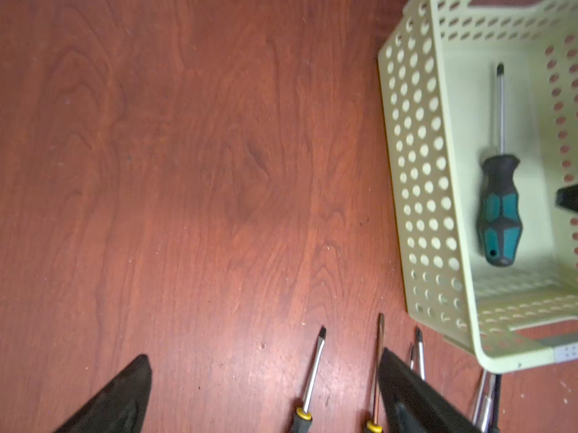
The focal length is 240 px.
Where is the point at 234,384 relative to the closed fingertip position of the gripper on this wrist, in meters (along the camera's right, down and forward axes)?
(-0.042, 0.097, 0.132)

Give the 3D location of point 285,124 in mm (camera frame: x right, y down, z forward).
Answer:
(-5, -90, 256)

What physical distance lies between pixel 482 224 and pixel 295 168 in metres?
0.206

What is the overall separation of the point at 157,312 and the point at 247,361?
0.095 m

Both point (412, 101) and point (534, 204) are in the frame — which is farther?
point (534, 204)

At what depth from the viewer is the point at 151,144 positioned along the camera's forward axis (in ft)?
0.737

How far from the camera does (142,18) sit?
0.763 ft

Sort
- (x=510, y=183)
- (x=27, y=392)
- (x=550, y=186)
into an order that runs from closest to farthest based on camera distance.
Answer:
1. (x=27, y=392)
2. (x=510, y=183)
3. (x=550, y=186)

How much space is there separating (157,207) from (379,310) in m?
0.245

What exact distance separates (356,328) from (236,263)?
0.138 m

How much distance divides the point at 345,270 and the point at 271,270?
78mm

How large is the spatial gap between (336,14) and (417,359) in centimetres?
36.0

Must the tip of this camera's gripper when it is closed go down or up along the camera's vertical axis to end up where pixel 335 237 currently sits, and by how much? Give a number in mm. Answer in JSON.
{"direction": "up", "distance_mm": 32}

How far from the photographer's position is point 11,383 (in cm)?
18.3

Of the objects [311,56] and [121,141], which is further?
[311,56]

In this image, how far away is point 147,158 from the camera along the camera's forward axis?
223mm

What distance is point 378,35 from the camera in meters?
0.287

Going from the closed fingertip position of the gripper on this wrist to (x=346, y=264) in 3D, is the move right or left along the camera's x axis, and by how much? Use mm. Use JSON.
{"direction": "right", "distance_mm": 68}

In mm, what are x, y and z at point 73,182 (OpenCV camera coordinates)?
(-199, -30, 207)

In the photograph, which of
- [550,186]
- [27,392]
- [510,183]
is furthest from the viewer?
[550,186]

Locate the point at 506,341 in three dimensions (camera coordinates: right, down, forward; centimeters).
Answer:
(17.1, 9.3, 20.7)

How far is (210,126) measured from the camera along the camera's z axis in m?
0.239

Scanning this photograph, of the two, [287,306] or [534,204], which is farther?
[534,204]

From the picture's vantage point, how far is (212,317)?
0.736ft

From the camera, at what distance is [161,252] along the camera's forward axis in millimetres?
219

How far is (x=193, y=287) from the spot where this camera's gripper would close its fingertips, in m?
0.154

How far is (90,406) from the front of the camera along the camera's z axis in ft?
0.202
